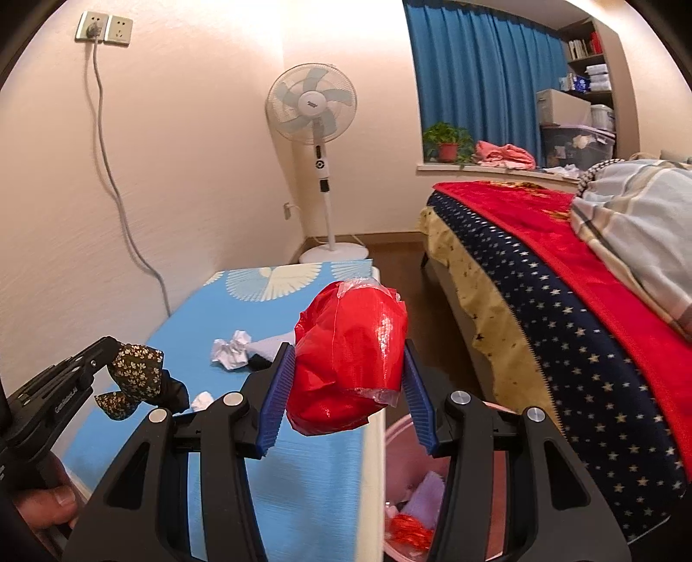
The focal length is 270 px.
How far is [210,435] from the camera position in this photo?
0.192 ft

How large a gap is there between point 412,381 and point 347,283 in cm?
5.8

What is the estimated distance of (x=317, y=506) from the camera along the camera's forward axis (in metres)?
0.19

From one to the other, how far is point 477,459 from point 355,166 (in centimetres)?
160.5

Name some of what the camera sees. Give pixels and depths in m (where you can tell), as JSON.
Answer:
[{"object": "crumpled white paper", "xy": [231, 352], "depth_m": 0.383}, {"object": "starred cover", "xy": [562, 324], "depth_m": 0.252}, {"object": "hanging cable", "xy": [126, 225]}, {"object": "crumpled red plastic bag", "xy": [350, 359], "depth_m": 0.105}, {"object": "pink trash bin", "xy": [402, 519]}, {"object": "standing fan", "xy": [315, 129], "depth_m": 1.165}]

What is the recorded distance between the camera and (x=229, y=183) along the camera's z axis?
0.80 metres

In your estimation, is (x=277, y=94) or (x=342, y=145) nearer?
(x=277, y=94)

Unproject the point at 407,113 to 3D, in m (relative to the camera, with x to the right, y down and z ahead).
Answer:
(0.358, -0.999, 1.295)

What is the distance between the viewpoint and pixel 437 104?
67.72 inches

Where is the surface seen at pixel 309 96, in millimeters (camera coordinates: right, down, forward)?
(-169, -859, 986)

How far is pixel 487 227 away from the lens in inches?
20.75

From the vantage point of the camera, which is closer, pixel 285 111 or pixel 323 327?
pixel 323 327

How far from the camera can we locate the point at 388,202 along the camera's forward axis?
157.4cm

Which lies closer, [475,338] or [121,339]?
[121,339]

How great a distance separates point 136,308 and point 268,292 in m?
0.31

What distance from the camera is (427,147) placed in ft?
5.21

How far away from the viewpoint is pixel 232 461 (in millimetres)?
51

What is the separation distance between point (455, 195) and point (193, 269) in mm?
824
